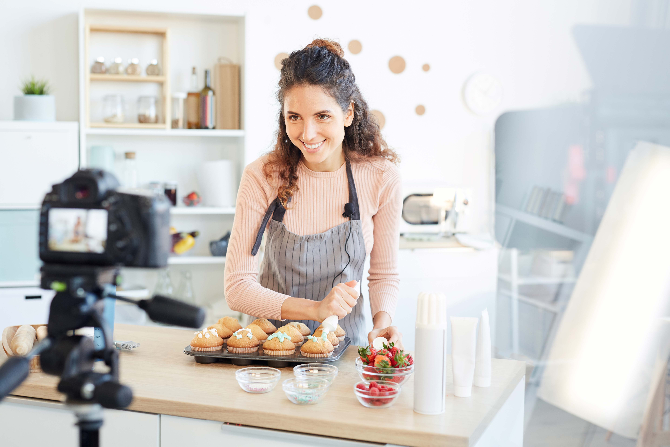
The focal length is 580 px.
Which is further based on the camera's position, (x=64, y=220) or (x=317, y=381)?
(x=317, y=381)

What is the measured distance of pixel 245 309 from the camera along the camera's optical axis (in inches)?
62.9

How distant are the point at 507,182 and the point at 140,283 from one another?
233 cm

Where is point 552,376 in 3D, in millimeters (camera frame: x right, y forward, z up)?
(1327, 3576, -938)

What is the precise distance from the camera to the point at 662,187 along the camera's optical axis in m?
3.26

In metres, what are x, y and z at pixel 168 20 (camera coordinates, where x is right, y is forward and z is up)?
(-0.92, 3.22, 1.12)

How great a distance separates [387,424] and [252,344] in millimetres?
444

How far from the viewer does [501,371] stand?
1416mm

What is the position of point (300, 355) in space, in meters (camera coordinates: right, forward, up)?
(-0.08, 1.39, -0.31)

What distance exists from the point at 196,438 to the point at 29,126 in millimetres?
2247

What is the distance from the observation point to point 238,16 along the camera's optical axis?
313 cm

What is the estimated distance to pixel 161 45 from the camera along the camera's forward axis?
321 centimetres

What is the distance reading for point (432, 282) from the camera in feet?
10.6

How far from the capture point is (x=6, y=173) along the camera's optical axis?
285 cm

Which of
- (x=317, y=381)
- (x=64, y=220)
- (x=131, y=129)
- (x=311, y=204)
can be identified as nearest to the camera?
(x=64, y=220)

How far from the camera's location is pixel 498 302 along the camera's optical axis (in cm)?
382

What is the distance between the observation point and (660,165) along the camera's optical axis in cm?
325

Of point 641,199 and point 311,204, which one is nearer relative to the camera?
point 311,204

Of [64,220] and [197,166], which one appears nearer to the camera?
[64,220]

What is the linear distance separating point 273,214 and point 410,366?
69 cm

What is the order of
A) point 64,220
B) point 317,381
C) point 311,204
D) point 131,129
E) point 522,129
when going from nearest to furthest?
point 64,220 < point 317,381 < point 311,204 < point 131,129 < point 522,129

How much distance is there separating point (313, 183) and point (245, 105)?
151 centimetres

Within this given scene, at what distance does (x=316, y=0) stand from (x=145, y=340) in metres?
2.47
